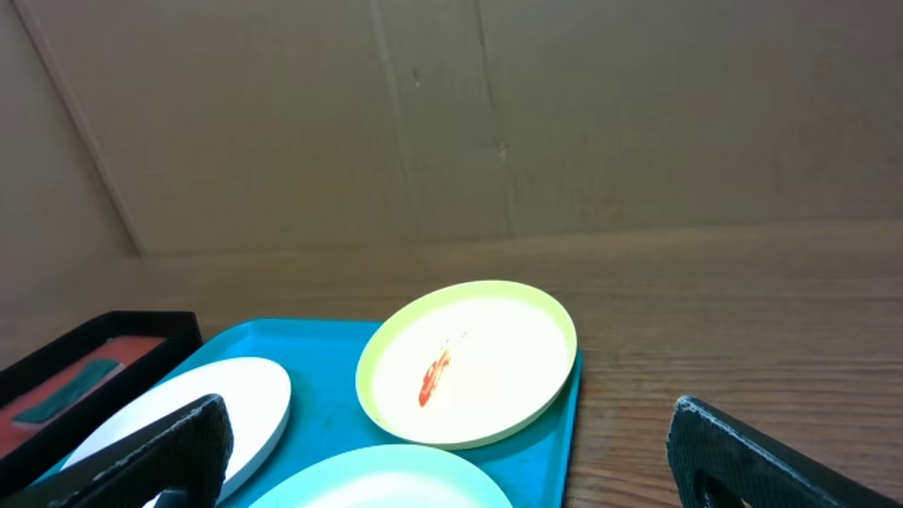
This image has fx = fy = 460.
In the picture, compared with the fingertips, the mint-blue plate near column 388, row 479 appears lower.
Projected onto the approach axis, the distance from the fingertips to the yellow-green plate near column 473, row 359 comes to 25.2 centimetres.
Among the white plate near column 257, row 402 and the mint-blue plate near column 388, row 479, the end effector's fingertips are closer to the mint-blue plate.
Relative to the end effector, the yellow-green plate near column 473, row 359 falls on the right.
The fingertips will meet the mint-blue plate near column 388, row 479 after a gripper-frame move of 4.0 centimetres to the left, 19.1 centimetres down and 14.1 centimetres forward.
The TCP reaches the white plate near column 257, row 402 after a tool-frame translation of 17.3 centimetres to the left, 22.3 centimetres down and 24.4 centimetres forward.
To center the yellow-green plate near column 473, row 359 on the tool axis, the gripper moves 2.1 centimetres to the right and 17.8 centimetres down.
